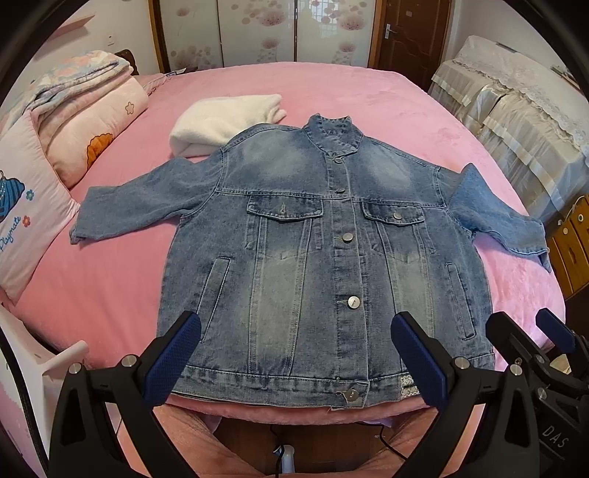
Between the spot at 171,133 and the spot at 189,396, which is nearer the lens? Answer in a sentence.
I'd say the spot at 189,396.
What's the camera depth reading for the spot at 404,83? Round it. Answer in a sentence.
I'd say 94cm.
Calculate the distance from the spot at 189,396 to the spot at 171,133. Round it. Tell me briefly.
Estimated: 54cm.
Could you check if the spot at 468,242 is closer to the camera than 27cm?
No
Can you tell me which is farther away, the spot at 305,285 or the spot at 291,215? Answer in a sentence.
The farther one is the spot at 291,215.
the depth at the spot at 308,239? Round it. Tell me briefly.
About 35cm.
